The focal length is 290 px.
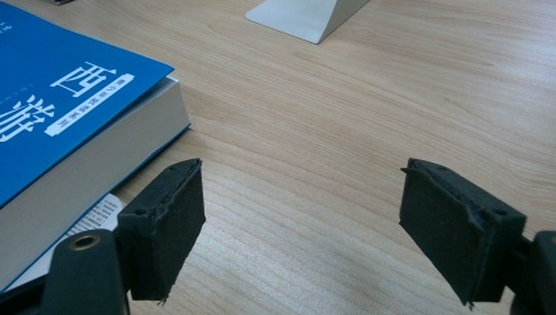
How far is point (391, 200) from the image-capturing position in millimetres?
151

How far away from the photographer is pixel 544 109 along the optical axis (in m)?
0.187

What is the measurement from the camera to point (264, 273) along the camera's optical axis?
130 mm

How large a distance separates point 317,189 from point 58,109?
0.133m

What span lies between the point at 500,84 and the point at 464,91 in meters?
0.029

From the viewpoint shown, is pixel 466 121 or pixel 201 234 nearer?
pixel 201 234

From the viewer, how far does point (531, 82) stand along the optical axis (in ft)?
0.670

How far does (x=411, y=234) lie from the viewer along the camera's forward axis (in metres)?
0.093

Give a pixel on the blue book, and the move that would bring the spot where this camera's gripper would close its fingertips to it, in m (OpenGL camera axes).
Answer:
(59,112), offset (-0.109, 0.029, -0.018)

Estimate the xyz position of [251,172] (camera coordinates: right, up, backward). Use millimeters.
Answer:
(-15, -8, -163)

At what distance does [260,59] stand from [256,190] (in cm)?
12.0

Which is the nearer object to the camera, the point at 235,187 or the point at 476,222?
the point at 476,222

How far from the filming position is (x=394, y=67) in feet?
0.715

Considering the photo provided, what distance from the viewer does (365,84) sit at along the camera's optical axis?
20.7 centimetres

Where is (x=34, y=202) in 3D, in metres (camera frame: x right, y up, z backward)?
(-0.096, -0.018, -0.112)

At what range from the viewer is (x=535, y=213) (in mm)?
144

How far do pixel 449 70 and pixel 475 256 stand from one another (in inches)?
7.63

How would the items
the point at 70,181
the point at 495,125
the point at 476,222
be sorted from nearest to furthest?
the point at 476,222 → the point at 70,181 → the point at 495,125
